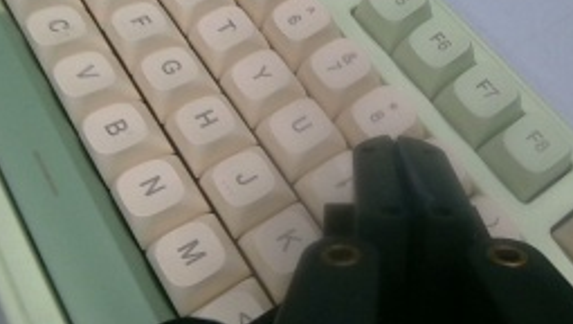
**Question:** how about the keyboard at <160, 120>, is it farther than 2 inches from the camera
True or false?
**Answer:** true

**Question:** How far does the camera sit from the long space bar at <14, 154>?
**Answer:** 12.3 centimetres

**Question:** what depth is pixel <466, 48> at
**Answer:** 12.8 centimetres

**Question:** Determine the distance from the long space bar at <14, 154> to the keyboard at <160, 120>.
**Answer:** 3.3 centimetres

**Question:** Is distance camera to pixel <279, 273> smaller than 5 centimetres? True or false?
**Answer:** false

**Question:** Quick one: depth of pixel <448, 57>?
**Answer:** 12.8 centimetres

